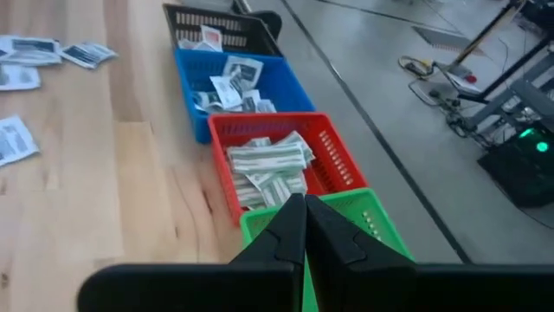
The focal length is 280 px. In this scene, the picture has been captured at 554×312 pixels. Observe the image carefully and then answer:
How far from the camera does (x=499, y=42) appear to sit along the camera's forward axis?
3.545 meters

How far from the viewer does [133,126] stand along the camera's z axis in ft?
1.023

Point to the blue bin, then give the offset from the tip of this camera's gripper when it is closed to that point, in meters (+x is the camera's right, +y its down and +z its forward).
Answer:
(247, 86), offset (-0.052, -0.117, 0.282)

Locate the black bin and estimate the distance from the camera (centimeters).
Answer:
[227,20], 43.8 centimeters

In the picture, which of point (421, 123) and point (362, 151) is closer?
point (362, 151)

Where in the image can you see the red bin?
(286, 160)

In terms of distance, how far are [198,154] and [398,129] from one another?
2142mm

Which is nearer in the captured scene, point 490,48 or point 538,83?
point 538,83

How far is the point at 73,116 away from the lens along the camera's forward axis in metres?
0.293

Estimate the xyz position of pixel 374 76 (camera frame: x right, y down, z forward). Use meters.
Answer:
(0.902, -0.742, 2.600)

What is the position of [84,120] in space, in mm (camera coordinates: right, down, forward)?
(-203, -38, 294)

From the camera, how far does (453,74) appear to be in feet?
9.594

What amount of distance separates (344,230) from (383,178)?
180.3 cm

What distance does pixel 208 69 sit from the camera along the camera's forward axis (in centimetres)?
36.2

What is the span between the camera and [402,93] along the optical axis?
2.591 m

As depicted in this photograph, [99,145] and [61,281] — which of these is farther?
[99,145]

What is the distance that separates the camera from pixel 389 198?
1.671 metres

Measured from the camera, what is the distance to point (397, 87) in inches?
103.33

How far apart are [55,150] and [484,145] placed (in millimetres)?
3058

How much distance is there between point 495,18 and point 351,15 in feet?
4.777
